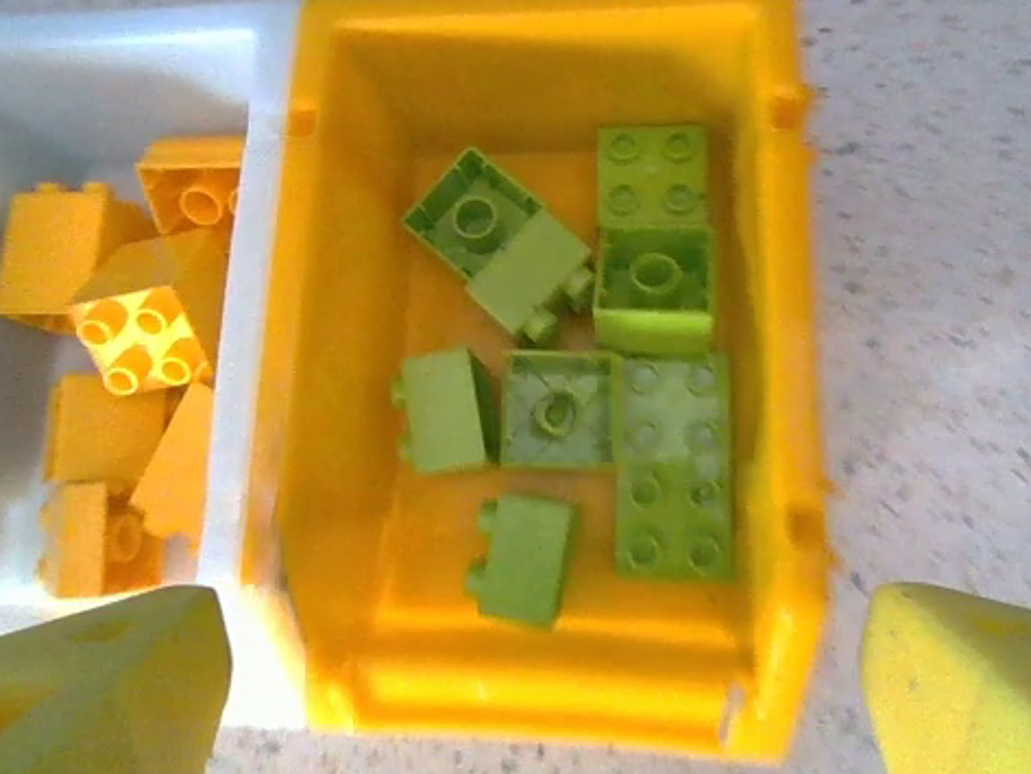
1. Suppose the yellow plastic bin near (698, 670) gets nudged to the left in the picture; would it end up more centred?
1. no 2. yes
2
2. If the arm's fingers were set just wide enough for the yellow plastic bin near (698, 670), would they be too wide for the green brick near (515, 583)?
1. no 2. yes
2
